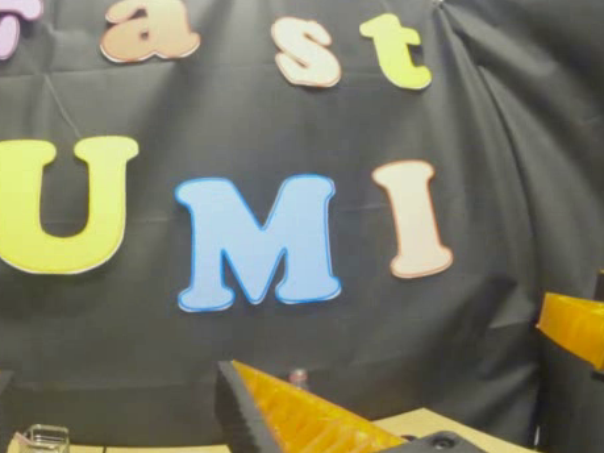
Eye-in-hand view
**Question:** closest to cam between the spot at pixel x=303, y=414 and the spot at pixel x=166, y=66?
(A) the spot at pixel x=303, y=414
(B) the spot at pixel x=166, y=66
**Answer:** A

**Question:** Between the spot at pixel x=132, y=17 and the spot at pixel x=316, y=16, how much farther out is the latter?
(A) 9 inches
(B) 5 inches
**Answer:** A

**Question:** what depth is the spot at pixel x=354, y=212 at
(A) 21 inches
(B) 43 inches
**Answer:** B

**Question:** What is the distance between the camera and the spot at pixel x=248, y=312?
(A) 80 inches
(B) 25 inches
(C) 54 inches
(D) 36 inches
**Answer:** D

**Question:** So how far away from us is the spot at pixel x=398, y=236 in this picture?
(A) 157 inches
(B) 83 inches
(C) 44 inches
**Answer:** C

